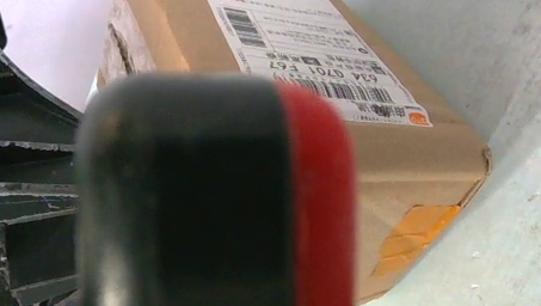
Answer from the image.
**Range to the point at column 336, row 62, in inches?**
8.7 inches

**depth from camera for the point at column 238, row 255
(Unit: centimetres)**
4.5 centimetres

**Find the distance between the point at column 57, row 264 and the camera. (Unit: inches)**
8.7 inches

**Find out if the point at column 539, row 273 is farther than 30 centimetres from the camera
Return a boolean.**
false

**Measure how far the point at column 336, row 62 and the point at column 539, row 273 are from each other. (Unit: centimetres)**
11.6 centimetres

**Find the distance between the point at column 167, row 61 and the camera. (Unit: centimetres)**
20.4 centimetres

